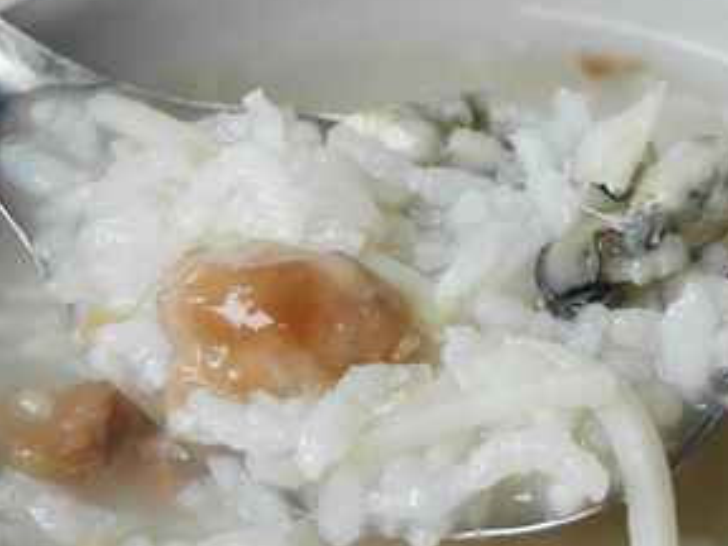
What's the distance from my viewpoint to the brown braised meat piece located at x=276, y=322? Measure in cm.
approximately 26 centimetres

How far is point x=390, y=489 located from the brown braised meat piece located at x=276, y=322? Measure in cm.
approximately 2 centimetres

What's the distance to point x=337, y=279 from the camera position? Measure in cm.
approximately 26 centimetres

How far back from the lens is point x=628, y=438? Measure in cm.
approximately 26 centimetres

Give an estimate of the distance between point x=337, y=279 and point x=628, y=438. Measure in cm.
approximately 3 centimetres

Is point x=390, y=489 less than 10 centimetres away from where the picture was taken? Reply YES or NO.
NO

